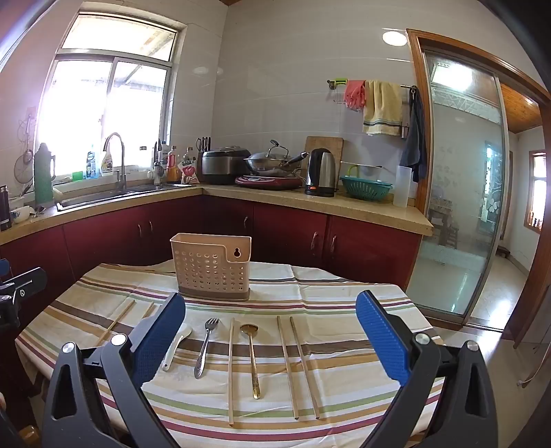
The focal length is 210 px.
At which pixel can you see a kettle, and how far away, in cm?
[321, 172], 94.1 cm

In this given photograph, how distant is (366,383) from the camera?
26.9 cm

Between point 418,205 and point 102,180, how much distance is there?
203.6 cm

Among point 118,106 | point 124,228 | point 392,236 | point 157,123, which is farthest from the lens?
point 157,123

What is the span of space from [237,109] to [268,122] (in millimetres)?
357

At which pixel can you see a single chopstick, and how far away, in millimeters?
[230, 372], 298 millimeters

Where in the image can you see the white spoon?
(177,344)

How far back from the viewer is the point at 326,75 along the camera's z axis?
1.114 m

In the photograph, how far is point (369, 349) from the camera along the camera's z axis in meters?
0.343

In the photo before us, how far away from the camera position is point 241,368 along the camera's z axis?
0.309m

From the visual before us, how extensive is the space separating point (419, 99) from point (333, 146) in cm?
67.8

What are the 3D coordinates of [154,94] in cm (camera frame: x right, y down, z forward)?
(-95.8, -118.6, 127.2)

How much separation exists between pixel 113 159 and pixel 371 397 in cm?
172.9

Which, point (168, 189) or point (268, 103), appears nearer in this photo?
point (168, 189)

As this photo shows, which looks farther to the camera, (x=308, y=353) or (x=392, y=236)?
(x=392, y=236)

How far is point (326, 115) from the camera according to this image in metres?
1.217

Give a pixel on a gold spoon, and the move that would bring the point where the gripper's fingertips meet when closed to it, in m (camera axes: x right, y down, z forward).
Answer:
(251, 358), offset (-0.032, 0.183, 0.202)

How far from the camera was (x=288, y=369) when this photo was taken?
31.0 centimetres

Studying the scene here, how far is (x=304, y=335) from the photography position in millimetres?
392

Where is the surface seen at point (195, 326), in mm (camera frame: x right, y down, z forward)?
(-153, 190, 396)

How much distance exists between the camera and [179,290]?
50.1cm
